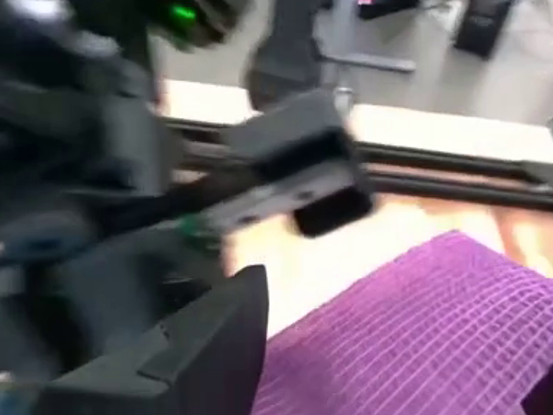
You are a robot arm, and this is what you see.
Q: How far does the spot at pixel (x=274, y=235) lie from the point of view of this shot?
(A) 110.0 cm
(B) 52.0 cm
A: B
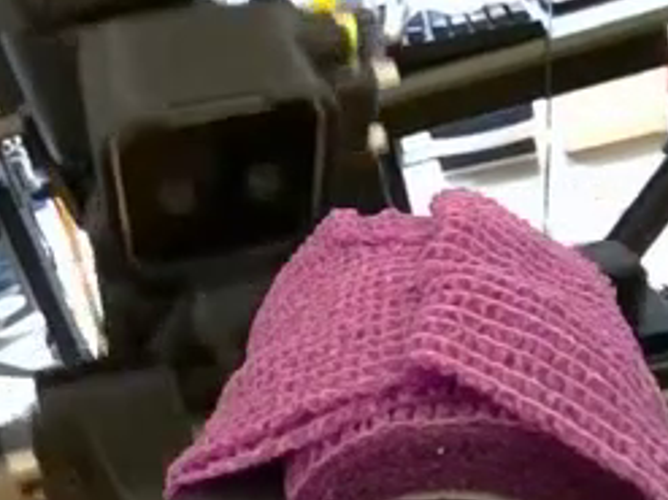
Q: How far does the spot at pixel (x=452, y=490) lie from the point of view of this shot?
(A) 8.5 cm
(B) 14.2 cm
(C) 39.9 cm
(D) 23.8 cm
A: A
